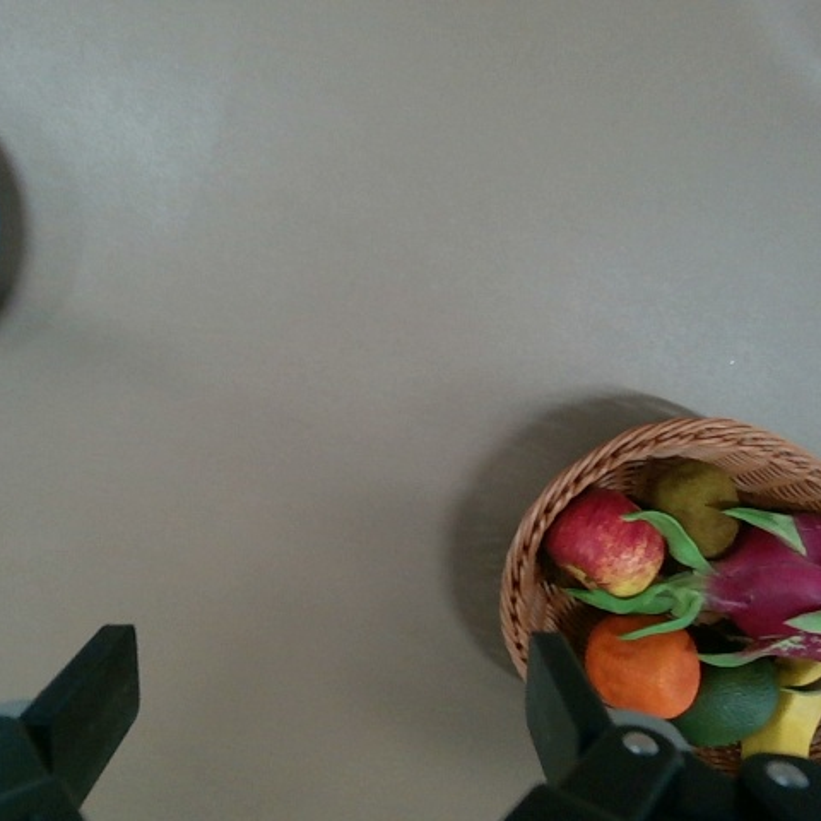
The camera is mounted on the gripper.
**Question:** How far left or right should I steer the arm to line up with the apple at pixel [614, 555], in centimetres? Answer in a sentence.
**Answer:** The left/right gap between the gripper fingers and the apple at pixel [614, 555] measures 16.0 centimeters right.

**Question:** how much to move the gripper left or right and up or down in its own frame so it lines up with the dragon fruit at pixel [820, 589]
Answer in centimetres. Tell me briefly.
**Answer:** Go 28.3 centimeters right and 6.4 centimeters down.

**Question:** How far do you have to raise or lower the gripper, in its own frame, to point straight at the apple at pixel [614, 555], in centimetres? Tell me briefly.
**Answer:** The gripper should go 4.5 centimeters down.

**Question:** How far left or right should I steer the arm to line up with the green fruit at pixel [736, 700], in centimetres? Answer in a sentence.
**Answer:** The left/right gap between the gripper fingers and the green fruit at pixel [736, 700] measures 25.8 centimeters right.

